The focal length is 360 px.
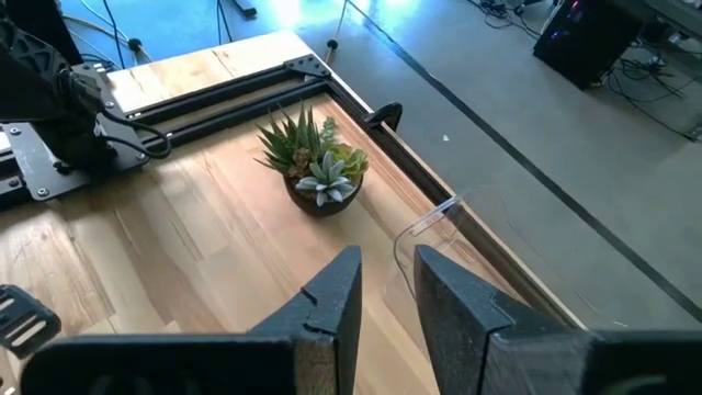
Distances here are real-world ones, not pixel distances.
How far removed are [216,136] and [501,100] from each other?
2.097 metres

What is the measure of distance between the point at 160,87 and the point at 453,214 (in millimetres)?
492

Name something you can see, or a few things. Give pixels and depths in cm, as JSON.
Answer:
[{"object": "black frame rail", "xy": [221, 92], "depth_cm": 54.8}]

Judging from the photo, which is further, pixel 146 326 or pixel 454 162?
pixel 454 162

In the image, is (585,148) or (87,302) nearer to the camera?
(87,302)

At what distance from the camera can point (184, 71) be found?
58.4cm

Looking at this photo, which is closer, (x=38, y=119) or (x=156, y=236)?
(x=38, y=119)

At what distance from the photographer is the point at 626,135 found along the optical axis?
2273 mm

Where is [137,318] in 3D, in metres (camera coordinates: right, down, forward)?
(-0.232, 0.127, 0.372)

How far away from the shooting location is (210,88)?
21.57 inches

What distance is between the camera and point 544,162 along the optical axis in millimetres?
1973

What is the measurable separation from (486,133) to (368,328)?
183.9cm

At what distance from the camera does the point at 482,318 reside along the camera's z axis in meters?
0.063

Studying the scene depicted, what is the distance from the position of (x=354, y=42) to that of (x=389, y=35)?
28.4cm

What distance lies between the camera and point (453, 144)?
75.55 inches

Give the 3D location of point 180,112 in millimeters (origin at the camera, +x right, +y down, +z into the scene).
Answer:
(-261, -126, 520)

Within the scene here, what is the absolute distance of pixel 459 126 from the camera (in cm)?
200.9

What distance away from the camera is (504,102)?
2.223 metres
